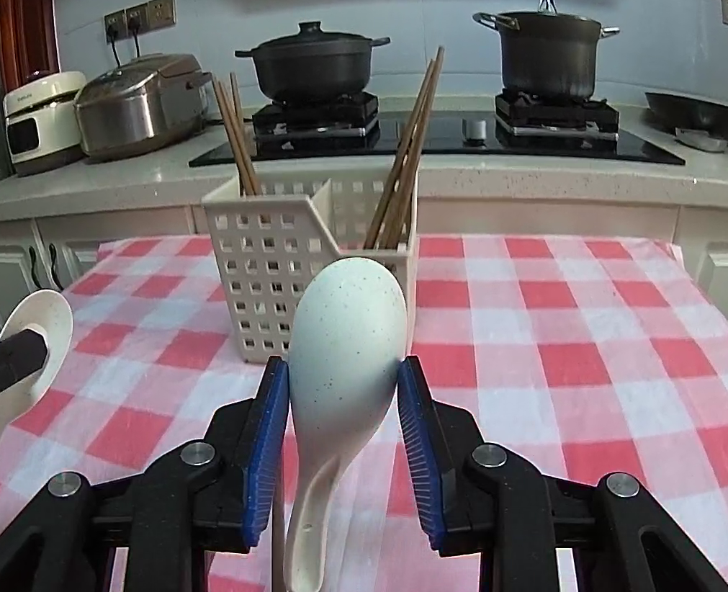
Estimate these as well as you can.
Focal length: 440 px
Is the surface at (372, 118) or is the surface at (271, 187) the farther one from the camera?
the surface at (372, 118)
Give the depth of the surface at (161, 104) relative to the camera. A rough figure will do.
81cm
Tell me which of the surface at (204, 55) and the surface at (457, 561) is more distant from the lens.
the surface at (204, 55)
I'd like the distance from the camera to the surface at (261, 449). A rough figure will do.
8cm
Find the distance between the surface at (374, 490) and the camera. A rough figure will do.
25cm
